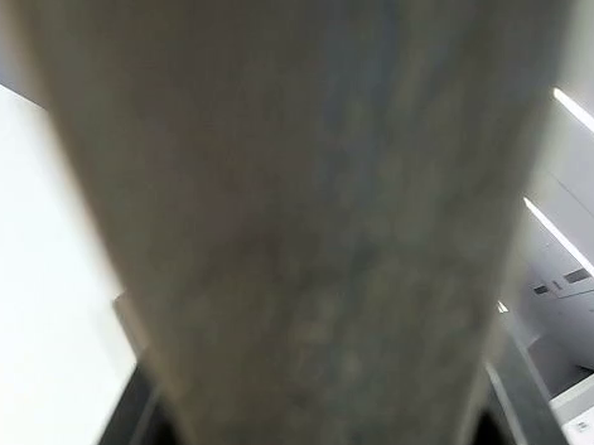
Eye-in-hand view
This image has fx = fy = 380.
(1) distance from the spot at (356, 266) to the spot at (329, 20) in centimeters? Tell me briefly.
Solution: Somewhere around 2.8 cm.
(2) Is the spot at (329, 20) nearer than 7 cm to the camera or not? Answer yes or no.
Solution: yes
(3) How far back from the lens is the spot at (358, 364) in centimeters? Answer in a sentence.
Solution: The depth is 5.1 cm.
